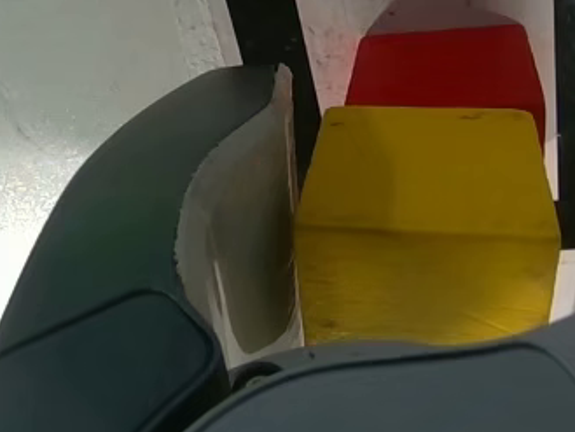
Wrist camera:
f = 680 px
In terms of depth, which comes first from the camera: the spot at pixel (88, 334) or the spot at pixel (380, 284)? The spot at pixel (88, 334).
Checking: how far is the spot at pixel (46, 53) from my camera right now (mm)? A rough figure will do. 192 mm.
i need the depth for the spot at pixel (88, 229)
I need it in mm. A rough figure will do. 82 mm.
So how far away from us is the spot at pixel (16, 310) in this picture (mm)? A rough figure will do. 75 mm.
